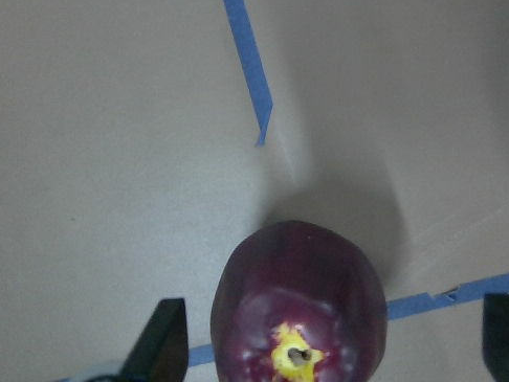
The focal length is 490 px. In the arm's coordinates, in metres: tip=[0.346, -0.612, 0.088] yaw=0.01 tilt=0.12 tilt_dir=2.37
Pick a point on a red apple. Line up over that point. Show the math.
Red apple: at (299, 308)
Going straight down, the gripper lands at: (332, 275)
Gap right in the picture ≈ -0.013 m
Gap up in the picture ≈ -0.011 m
Picture right, in the arm's axes = (cos(yaw), sin(yaw)) = (cos(0.01), sin(0.01)) = (1.000, 0.010)
Picture up, in the arm's axes = (-sin(yaw), cos(yaw)) = (-0.010, 1.000)
Move = gap right × picture right + gap up × picture up = -0.013 × (1.000, 0.010) + (-0.011) × (-0.010, 1.000) = (-0.013, -0.011) m
Target = tip + move = (0.346, -0.612) + (-0.013, -0.011) = (0.333, -0.623) m
Distance to move = √((-0.013)² + (-0.011)²) = 0.017 m
Lined up already (within 0.02 m)? 0.017 < 0.02, so yes
